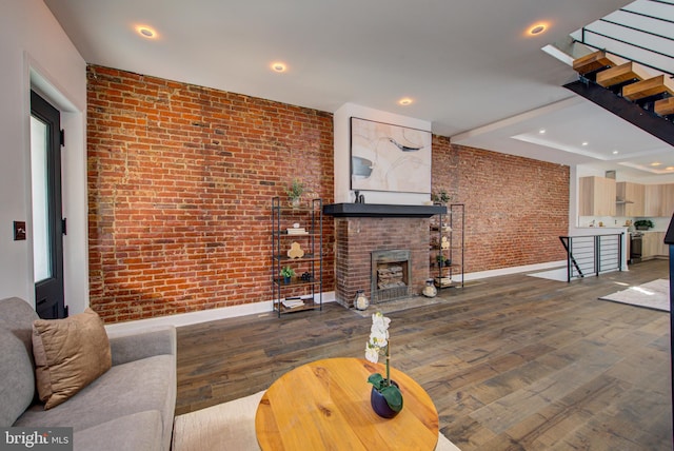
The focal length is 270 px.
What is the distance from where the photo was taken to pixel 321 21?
229cm

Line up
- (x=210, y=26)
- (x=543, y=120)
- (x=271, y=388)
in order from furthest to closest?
1. (x=543, y=120)
2. (x=210, y=26)
3. (x=271, y=388)

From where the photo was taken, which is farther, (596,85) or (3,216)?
(596,85)

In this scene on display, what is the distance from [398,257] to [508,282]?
8.73ft

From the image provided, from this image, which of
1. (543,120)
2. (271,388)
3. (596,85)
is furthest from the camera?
(543,120)

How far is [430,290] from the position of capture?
445 cm

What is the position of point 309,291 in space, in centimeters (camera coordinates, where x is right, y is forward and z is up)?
(-42, 412, -99)

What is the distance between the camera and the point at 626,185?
8.25 meters

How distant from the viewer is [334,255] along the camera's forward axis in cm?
432

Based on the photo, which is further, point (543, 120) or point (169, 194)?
point (543, 120)

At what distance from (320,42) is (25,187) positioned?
2.51 meters

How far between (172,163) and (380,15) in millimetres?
2733

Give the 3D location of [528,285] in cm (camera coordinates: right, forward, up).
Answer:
(365, 522, -114)

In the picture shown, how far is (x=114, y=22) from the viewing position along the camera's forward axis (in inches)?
90.8

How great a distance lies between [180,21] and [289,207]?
7.39 ft

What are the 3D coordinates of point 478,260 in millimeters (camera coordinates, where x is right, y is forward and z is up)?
(3078, 5938, -767)

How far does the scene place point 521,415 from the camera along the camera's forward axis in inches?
70.2

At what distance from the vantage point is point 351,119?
155 inches

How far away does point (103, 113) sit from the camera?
2980 mm

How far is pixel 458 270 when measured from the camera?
5676mm

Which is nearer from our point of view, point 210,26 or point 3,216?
point 3,216

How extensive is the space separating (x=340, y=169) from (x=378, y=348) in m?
3.14

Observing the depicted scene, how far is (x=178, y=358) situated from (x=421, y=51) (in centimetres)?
377
